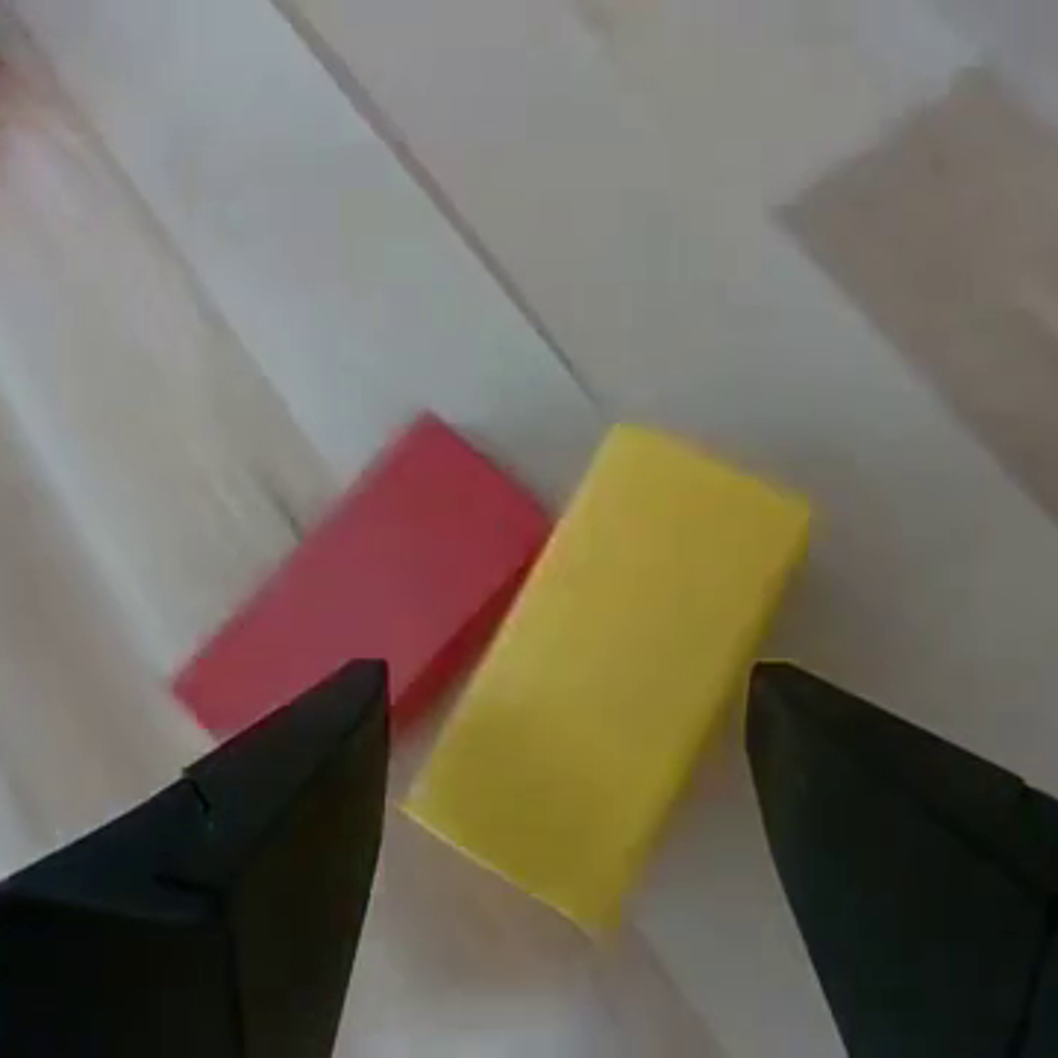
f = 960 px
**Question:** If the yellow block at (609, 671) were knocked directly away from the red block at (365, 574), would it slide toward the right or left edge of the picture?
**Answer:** Right.

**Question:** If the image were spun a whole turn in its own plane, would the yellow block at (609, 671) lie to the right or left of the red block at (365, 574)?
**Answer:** Right.

